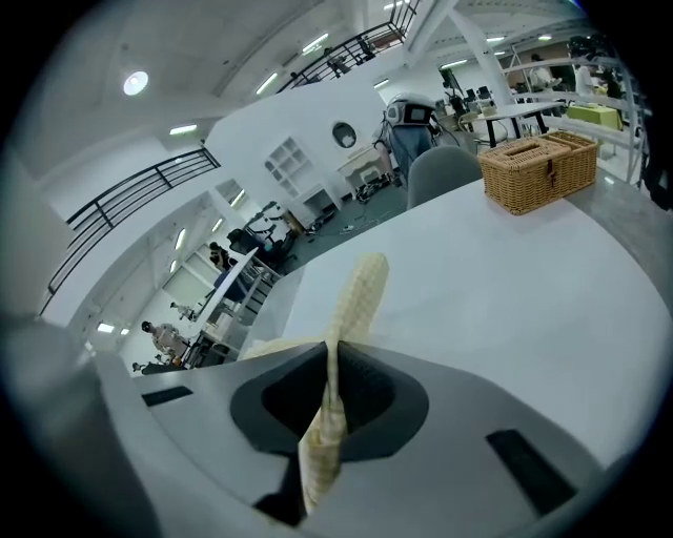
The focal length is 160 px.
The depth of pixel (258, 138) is 9 ft.
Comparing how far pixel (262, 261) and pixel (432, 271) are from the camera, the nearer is pixel (432, 271).
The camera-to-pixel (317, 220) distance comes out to 11 ft.
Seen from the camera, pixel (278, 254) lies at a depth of 9 ft.
